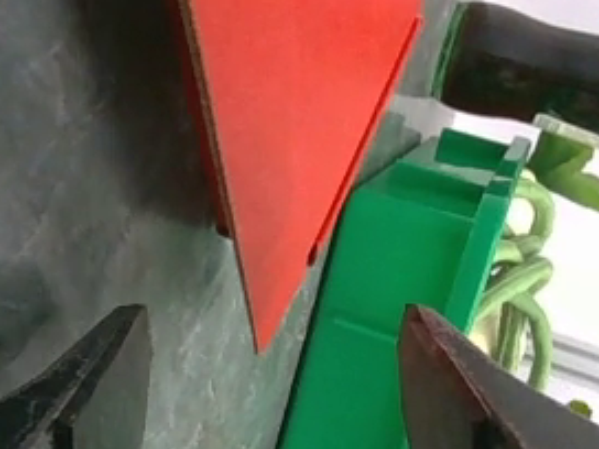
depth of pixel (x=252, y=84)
125mm
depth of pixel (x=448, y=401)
108mm
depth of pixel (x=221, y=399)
261mm
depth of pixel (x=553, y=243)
761mm
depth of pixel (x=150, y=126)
153mm
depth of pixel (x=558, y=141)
538mm
